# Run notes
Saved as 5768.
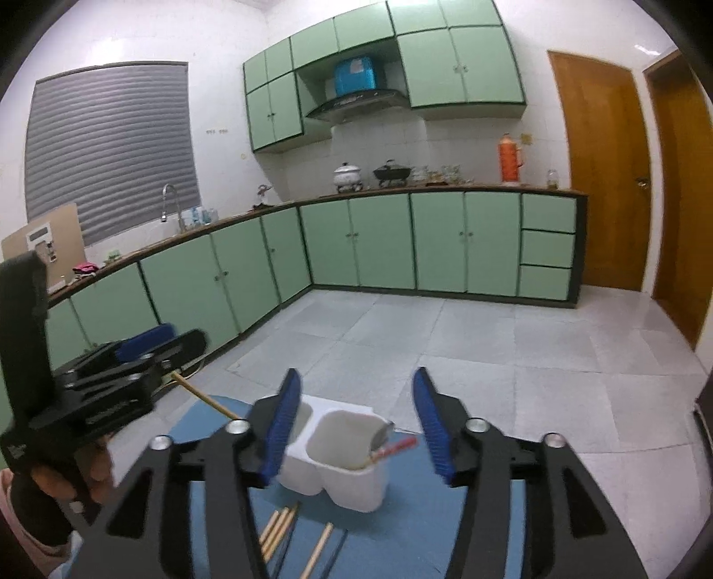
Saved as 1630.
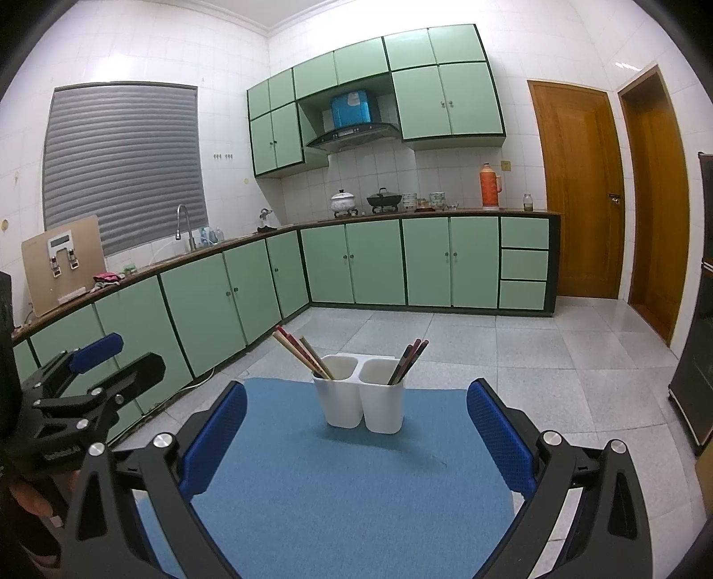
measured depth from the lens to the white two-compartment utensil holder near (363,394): 42 cm.
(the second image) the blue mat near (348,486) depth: 35 cm.
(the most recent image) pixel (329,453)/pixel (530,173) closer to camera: Pixel (329,453).
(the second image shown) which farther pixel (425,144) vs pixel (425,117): Pixel (425,144).
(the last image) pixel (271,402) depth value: 57 cm.
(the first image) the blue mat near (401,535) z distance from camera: 22 cm.
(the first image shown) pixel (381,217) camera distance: 188 cm.
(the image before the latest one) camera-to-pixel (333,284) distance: 236 cm.
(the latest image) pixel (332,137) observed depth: 203 cm.
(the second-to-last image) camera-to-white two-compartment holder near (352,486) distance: 21 cm.
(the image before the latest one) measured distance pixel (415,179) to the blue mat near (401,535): 198 cm.
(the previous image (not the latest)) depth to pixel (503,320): 153 cm.
